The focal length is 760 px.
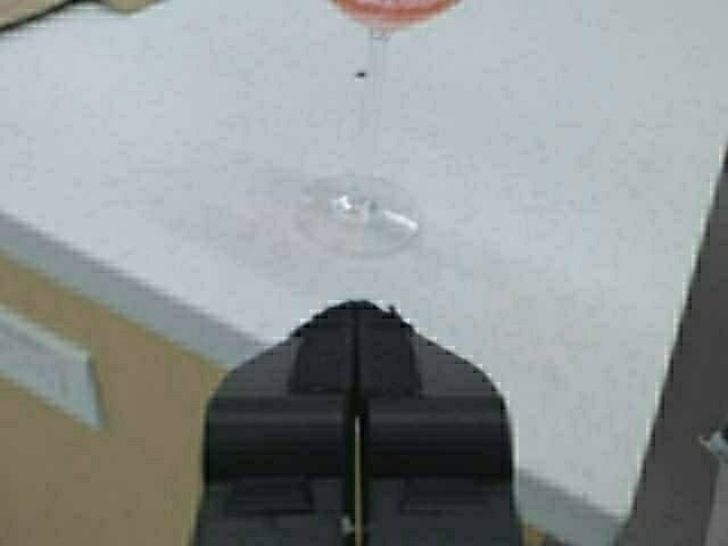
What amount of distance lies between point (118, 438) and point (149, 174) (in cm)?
22.6

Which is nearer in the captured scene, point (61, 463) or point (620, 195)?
point (620, 195)

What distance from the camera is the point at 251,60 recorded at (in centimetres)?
52.4

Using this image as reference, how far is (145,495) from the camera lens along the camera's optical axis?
591 mm

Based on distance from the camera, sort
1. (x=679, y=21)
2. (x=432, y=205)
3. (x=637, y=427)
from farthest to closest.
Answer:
(x=679, y=21) > (x=432, y=205) > (x=637, y=427)

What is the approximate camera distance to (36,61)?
1.649 feet

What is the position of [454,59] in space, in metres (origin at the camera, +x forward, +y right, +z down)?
(0.549, 0.065, -0.173)

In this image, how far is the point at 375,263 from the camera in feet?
1.24

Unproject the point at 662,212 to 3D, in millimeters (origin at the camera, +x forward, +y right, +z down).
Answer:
(428, 168, -48)

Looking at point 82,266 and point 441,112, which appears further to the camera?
point 441,112

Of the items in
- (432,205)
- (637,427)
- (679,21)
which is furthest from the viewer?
(679,21)

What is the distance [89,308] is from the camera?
1.511 feet

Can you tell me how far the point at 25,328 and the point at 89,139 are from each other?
15.8 cm

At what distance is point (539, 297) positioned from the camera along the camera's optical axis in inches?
14.47

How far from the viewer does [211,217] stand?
15.55 inches

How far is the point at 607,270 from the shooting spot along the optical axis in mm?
386

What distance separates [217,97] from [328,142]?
86mm

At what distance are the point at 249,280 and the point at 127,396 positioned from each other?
0.630 feet

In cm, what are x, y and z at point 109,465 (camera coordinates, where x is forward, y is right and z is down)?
(59.1, -20.0, 13.2)

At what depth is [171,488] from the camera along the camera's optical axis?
558 millimetres

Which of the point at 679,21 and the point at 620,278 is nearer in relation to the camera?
the point at 620,278

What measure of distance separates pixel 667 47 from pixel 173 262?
0.43m

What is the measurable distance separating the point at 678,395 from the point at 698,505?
232 mm
